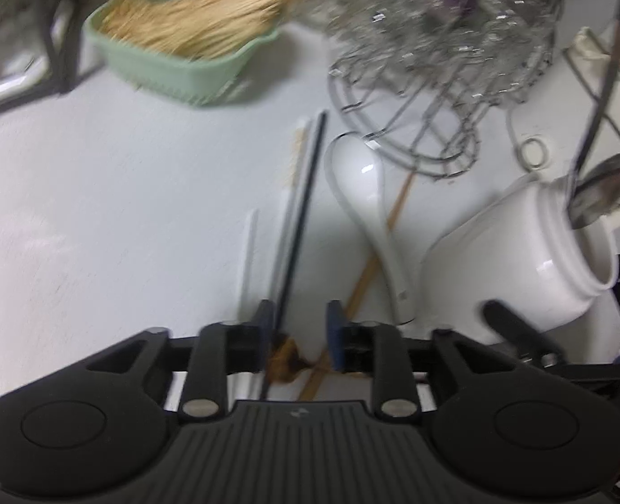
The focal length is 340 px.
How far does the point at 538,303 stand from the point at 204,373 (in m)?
0.158

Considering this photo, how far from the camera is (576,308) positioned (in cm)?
13.4

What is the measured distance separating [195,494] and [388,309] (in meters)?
0.199

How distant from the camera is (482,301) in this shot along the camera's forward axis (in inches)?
6.90

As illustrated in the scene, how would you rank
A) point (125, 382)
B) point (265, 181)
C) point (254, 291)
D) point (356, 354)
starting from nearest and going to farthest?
point (125, 382)
point (356, 354)
point (254, 291)
point (265, 181)

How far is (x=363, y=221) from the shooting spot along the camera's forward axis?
244 millimetres

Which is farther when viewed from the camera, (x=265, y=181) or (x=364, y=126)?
(x=364, y=126)

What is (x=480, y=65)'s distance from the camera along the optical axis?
0.267 m

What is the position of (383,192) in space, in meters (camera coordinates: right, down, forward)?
(0.057, -0.046, 0.260)

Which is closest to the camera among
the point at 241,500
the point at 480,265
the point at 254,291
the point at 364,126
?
the point at 241,500

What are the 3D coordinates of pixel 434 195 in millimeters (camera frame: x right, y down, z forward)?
(107, -47, 276)

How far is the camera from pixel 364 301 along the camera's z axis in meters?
0.222

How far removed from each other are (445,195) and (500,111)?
218 mm

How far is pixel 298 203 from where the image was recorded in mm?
234

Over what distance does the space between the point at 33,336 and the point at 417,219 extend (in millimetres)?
286

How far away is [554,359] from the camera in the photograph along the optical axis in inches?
5.34

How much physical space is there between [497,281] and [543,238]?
0.037 meters

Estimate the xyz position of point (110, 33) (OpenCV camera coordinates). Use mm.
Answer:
(-149, -162, 183)

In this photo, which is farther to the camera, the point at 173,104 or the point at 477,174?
the point at 477,174

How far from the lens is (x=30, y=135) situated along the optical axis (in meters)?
0.189

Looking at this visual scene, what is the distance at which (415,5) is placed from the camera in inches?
8.08

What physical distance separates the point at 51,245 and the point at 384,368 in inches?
8.21

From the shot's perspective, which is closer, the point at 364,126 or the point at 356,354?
the point at 356,354
